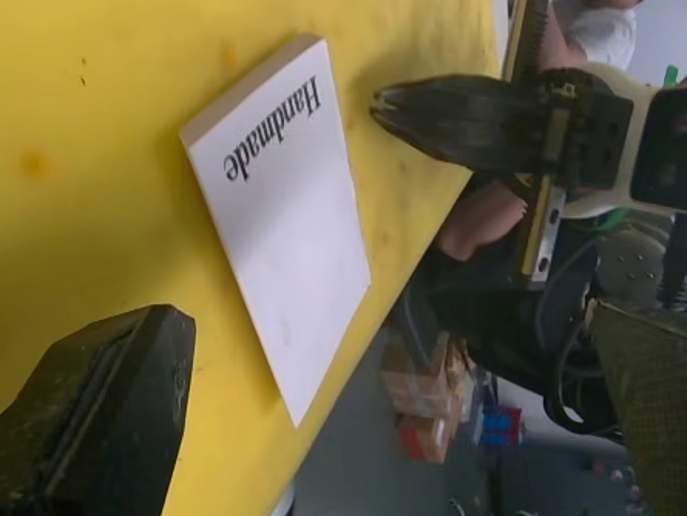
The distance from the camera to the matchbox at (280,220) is 15.9 cm.
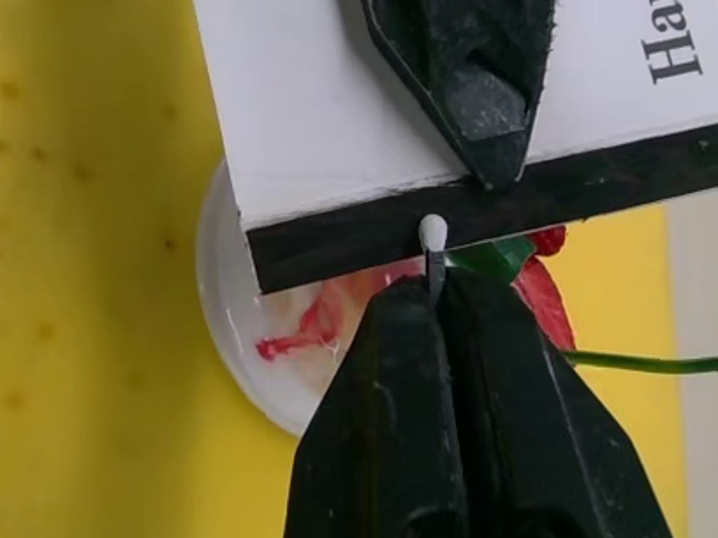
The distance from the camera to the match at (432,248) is 10.6 cm.
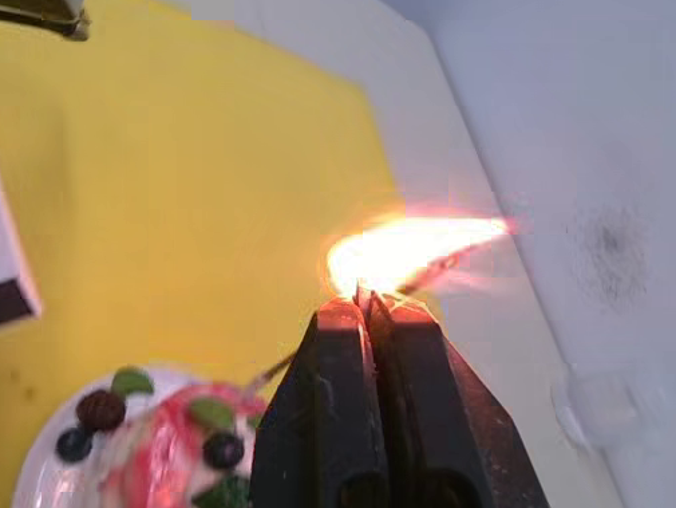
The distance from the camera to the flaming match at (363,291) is 9.9 cm.
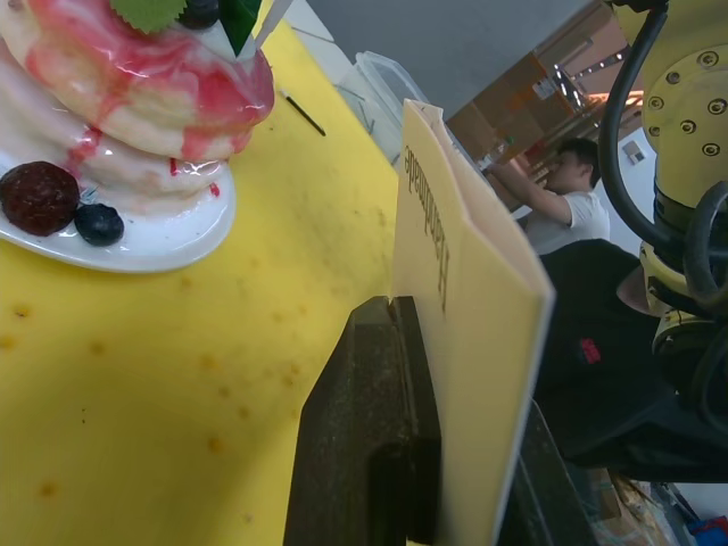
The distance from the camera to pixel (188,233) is 17.3 cm.
